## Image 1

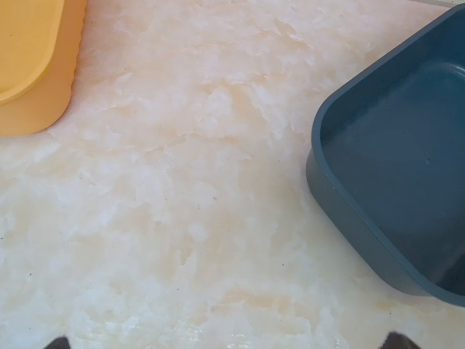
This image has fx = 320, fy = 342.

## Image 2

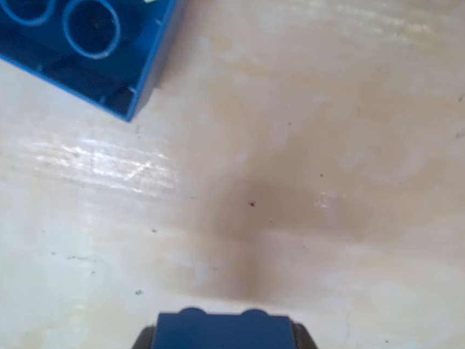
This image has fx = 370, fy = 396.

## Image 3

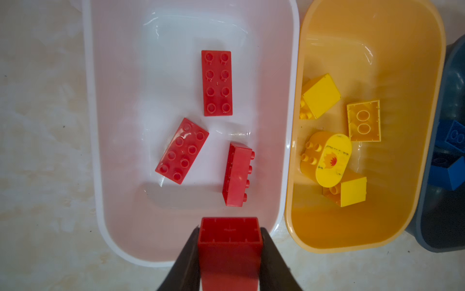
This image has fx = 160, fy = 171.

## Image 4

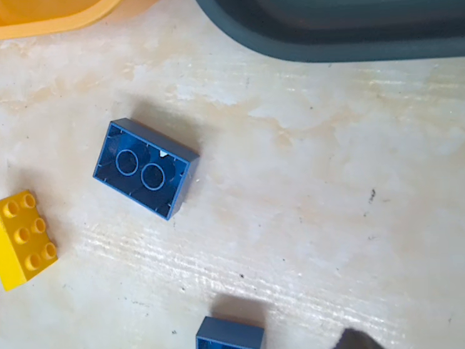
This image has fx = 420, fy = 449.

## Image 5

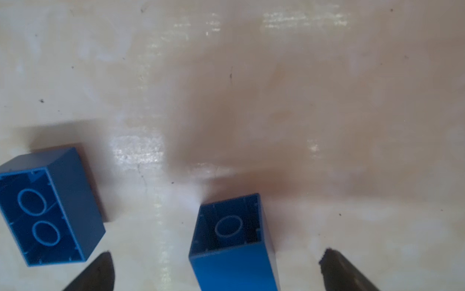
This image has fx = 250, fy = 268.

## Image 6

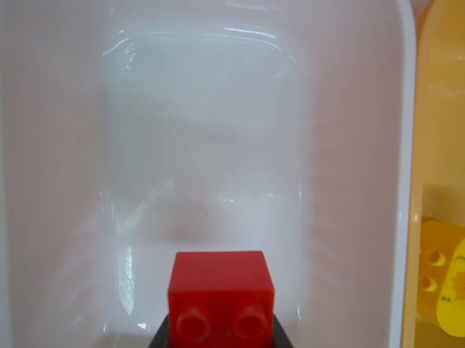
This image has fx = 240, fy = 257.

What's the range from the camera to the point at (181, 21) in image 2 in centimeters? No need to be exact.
around 10 cm
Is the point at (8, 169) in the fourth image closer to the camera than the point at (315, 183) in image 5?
no
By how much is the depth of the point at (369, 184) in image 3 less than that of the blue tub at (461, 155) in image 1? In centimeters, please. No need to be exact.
7 cm
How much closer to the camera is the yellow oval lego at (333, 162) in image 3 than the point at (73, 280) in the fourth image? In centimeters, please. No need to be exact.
7 cm
